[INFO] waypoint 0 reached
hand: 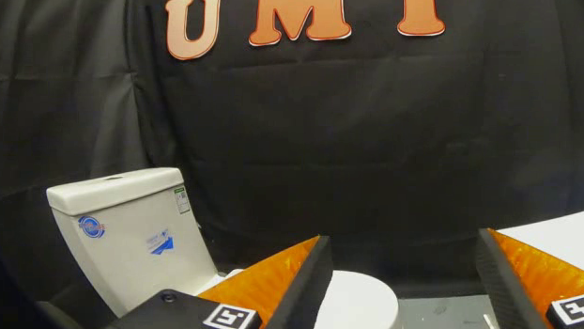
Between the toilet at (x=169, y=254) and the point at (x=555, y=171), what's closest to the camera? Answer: Should be the toilet at (x=169, y=254).
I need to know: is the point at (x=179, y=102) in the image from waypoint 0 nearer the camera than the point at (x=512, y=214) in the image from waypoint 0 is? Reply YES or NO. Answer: NO
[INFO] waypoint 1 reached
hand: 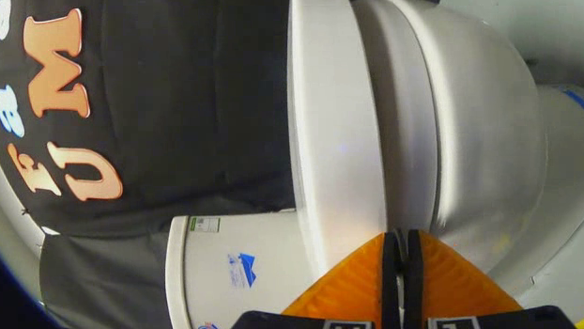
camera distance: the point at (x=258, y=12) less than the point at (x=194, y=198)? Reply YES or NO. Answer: YES
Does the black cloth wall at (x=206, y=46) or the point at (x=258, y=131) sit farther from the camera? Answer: The point at (x=258, y=131), it's more distant.
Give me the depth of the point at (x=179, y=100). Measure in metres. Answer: Roughly 1.067 meters from the viewpoint.
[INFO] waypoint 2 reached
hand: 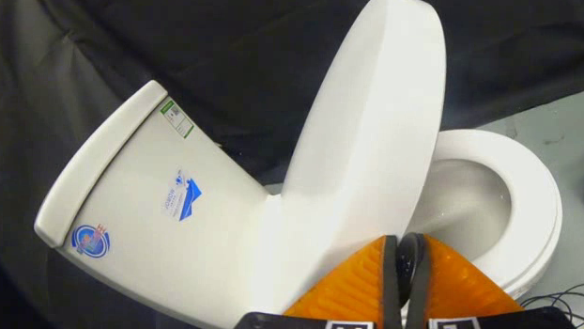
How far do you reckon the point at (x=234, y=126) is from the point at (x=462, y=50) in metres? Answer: About 0.956 meters, straight-line.
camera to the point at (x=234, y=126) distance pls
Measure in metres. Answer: About 1.268 meters.
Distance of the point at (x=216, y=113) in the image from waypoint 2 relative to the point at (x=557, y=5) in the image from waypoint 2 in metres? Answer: 1.412 meters
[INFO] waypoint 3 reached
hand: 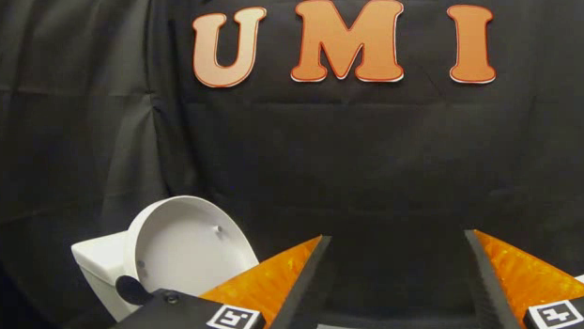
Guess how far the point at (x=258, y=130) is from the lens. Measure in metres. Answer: Close to 1.170 meters.
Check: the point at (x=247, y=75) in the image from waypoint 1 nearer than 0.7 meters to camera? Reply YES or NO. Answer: NO
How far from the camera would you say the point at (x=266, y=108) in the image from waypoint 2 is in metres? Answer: 1.172 meters, roughly.
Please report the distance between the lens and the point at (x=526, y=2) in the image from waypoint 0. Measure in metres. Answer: 0.747 meters or so.
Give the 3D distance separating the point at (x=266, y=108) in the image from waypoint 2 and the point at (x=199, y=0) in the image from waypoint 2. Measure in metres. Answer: Close to 0.536 meters.
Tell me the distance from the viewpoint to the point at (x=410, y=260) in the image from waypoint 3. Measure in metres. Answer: The depth is 1.094 meters.
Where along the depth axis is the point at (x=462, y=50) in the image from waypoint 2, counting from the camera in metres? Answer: I'd estimate 0.818 meters.
